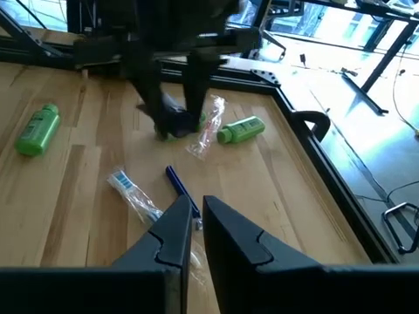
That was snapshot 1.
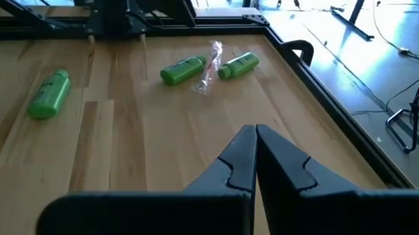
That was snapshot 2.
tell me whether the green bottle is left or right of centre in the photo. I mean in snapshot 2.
left
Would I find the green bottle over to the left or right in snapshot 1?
left
